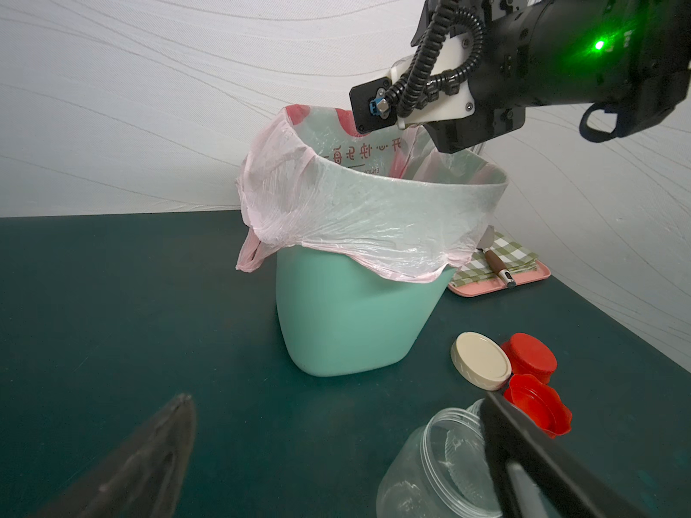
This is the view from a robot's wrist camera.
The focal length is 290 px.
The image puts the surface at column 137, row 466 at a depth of 70 mm.
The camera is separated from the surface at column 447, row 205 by 234 mm.
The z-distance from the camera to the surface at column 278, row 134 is 252 mm.
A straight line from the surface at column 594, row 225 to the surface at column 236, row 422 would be 788 mm long.
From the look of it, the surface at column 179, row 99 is 466 mm from the camera.
